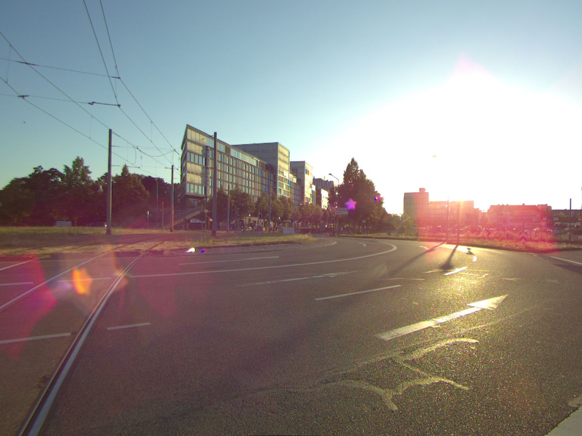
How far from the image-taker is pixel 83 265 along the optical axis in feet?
33.9

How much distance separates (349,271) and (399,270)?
1.83 m

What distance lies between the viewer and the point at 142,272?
9.37 metres

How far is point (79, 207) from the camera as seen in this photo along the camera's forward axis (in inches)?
2567

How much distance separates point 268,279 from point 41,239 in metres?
16.3

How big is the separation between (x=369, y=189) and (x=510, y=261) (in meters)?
57.1

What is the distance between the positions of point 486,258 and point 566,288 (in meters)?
7.70

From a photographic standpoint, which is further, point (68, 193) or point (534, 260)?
point (68, 193)

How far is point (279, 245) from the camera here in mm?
19718

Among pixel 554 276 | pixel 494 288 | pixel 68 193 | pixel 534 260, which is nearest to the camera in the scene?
pixel 494 288

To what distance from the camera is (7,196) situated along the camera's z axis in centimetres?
6164

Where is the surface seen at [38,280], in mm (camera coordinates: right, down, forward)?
(-5644, 1331, 7885)

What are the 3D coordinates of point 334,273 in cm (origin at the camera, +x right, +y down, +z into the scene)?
(123, 151, 1017)

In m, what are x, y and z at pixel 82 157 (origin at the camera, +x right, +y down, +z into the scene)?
(-39.89, -11.01, 67.74)

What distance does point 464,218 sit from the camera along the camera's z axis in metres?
40.1

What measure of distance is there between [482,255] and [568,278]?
8.29m

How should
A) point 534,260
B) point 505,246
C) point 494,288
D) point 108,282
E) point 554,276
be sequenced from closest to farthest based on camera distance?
point 108,282
point 494,288
point 554,276
point 534,260
point 505,246

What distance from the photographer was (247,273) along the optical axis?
390 inches

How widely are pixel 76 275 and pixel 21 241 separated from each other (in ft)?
37.1

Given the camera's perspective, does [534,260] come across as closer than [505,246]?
Yes

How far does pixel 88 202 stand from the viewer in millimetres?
64744

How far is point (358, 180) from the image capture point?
71.1 meters

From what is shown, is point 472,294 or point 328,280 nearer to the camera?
point 472,294
